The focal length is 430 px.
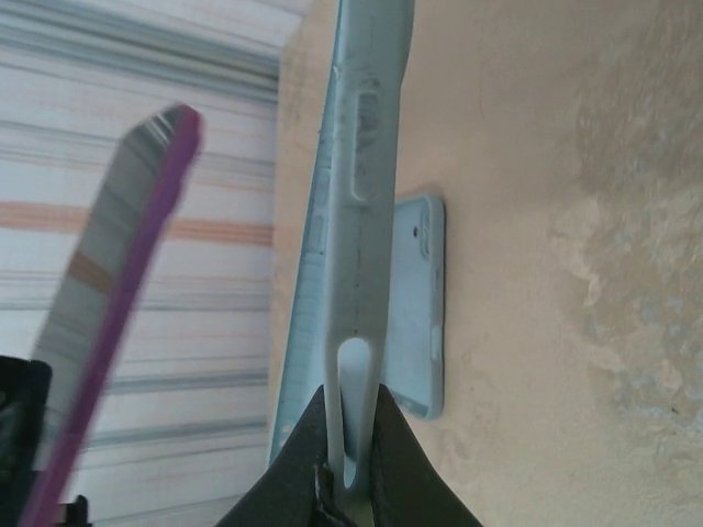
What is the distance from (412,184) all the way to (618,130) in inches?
6.04

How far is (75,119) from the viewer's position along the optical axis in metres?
0.584

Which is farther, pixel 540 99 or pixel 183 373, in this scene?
pixel 183 373

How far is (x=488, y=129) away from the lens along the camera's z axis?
0.833ft

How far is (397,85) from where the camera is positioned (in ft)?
0.226

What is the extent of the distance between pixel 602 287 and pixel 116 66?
2.202 ft

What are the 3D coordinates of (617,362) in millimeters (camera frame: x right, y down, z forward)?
(112, 43, 179)

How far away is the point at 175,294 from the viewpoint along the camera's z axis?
0.634 meters

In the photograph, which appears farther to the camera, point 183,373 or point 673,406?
point 183,373

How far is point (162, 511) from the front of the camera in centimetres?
61.4

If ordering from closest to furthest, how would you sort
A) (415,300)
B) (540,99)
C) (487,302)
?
(540,99), (487,302), (415,300)

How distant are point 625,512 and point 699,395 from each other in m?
0.059

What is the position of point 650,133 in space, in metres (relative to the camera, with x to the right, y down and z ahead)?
(0.121, -0.051, 0.172)

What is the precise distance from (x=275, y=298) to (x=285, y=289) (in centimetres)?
4.1

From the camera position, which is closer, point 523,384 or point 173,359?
point 523,384

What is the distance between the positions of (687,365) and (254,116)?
0.663m

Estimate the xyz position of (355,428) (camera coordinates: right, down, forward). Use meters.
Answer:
(0.001, 0.028, 0.071)

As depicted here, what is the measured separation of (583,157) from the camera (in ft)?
0.649

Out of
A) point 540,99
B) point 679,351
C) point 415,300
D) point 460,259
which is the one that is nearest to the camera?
point 679,351

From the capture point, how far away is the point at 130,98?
2.020ft

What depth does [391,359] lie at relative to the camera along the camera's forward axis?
32.8 cm

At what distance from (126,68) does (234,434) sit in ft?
1.842

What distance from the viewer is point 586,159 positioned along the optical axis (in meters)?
0.197
